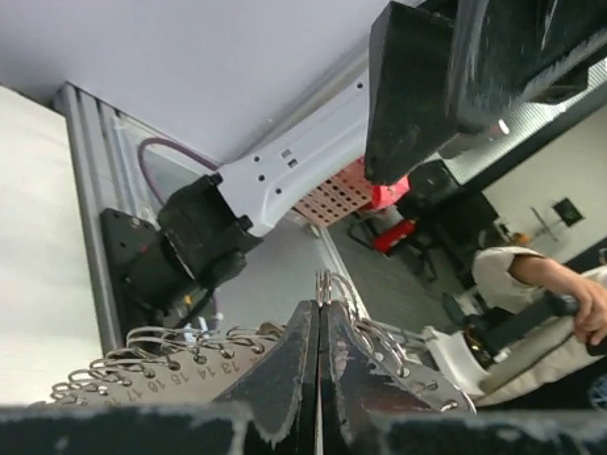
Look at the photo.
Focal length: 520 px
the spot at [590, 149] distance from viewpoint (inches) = 140
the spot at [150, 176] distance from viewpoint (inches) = 27
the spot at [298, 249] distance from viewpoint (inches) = 36
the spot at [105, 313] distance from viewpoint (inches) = 19
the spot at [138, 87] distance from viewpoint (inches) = 28
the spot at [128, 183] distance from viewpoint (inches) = 25
